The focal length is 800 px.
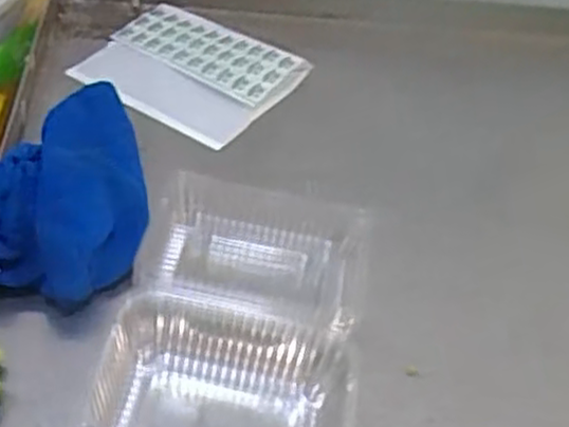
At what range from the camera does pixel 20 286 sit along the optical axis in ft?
2.043

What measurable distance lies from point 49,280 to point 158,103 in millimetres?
293

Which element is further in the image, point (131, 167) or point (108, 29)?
point (108, 29)

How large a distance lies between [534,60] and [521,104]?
0.068m

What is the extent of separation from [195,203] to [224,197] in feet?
0.085

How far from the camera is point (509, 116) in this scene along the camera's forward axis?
3.400 ft

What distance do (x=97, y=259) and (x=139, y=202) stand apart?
6.7cm

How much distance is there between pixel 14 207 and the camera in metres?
0.639

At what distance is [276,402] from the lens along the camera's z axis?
59.4cm

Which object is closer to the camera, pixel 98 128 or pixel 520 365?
pixel 520 365

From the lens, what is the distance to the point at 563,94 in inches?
41.90

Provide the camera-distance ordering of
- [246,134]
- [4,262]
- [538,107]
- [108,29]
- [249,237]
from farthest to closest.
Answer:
1. [538,107]
2. [108,29]
3. [246,134]
4. [249,237]
5. [4,262]

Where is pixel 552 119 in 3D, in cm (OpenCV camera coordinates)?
(32.0, -10.9, 104.8)

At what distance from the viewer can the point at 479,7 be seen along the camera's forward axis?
1096 millimetres

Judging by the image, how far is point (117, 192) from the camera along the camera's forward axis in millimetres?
673

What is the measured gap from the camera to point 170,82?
88.3cm

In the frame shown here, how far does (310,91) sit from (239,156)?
0.422 ft

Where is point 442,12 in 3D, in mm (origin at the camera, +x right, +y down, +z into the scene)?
(192, -248, 1077)

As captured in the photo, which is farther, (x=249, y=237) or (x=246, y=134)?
(x=246, y=134)

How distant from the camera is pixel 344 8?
105.2 cm

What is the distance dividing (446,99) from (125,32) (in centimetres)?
38.3

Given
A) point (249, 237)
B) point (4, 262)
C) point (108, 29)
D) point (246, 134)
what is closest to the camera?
point (4, 262)

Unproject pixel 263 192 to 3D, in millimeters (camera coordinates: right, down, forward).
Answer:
(-19, -17, 697)
